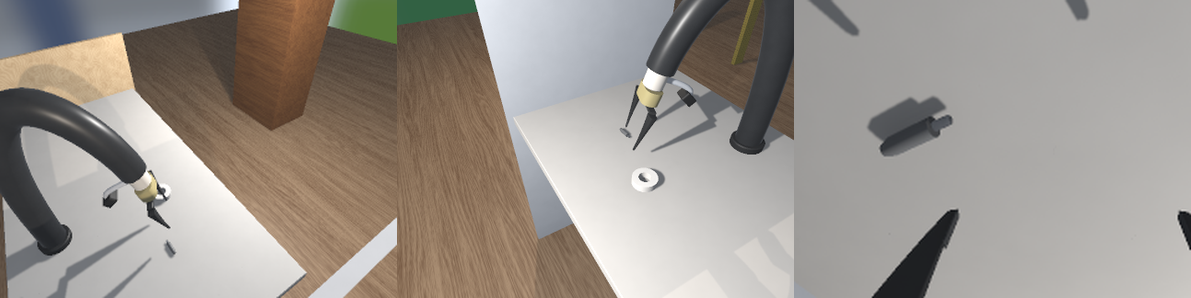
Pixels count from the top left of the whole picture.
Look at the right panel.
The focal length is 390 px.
What's the camera's distance to the spot at x=859, y=241?
(a) 40.9 cm
(b) 29.2 cm
Answer:
b
The plug near x=914, y=135 is how far from the camera?
(a) 39.0 cm
(b) 19.8 cm
Answer:
b
If I'm looking through this camera, how far away is the spot at x=818, y=77?
(a) 19.5 cm
(b) 38.4 cm
(c) 27.4 cm
Answer:
a
From the camera's point of view, which is nearer: the spot at x=973, y=225 or the spot at x=799, y=249?
(a) the spot at x=799, y=249
(b) the spot at x=973, y=225
Answer:
b
Camera-to-spot at x=1112, y=104 range?
(a) 39.1 cm
(b) 18.1 cm
Answer:
b
Which has the larger depth value, the spot at x=977, y=135 or the spot at x=1102, y=232?
(a) the spot at x=977, y=135
(b) the spot at x=1102, y=232
Answer:
b
